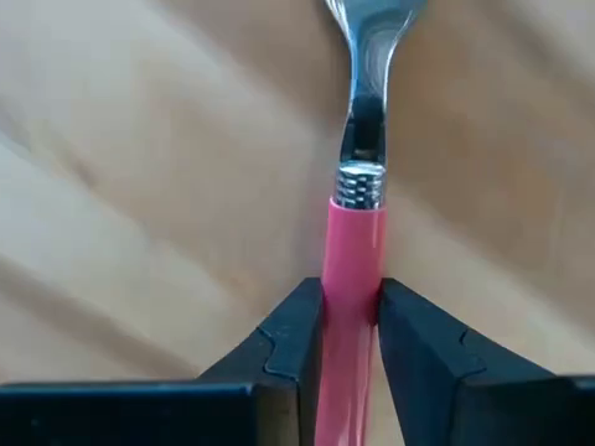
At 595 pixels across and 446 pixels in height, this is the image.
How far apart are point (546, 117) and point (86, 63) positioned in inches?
4.15

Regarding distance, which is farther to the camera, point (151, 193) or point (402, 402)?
point (151, 193)

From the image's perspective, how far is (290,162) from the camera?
0.323ft

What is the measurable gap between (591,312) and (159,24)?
13.4cm

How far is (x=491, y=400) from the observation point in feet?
0.160

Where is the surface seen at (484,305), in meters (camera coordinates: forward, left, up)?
(0.110, -0.053, -0.023)

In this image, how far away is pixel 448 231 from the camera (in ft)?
0.335

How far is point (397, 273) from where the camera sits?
0.109 metres

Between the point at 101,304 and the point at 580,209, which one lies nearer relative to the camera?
the point at 580,209

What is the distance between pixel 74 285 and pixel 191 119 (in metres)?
0.064

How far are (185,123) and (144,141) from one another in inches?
0.47

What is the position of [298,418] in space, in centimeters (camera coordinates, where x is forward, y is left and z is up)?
(5.8, 0.0, -2.9)

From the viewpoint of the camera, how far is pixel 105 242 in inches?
4.46

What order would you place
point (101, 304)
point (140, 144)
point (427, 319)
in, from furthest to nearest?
point (101, 304) → point (140, 144) → point (427, 319)

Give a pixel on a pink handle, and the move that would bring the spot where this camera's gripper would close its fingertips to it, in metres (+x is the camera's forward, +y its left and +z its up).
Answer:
(355, 265), offset (-0.015, 0.002, 0.009)

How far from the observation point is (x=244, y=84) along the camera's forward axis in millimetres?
92

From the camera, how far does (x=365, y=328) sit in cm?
9.8

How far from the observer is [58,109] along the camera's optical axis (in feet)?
0.323
